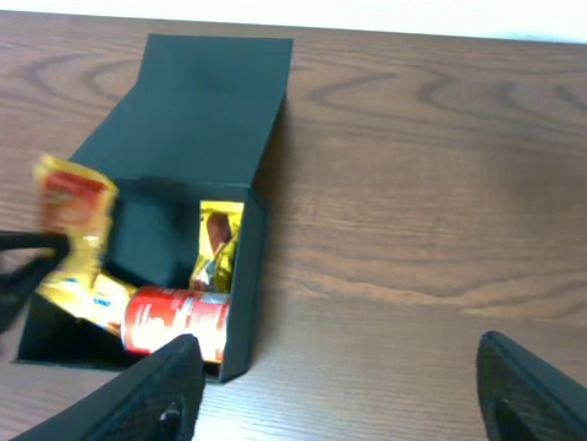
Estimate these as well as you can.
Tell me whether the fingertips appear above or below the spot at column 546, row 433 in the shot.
above

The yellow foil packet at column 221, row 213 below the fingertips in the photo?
no

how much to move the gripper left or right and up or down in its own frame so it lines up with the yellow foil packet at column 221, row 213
left: 12.6 cm / down: 10.6 cm

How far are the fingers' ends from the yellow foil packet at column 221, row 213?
36.6 cm

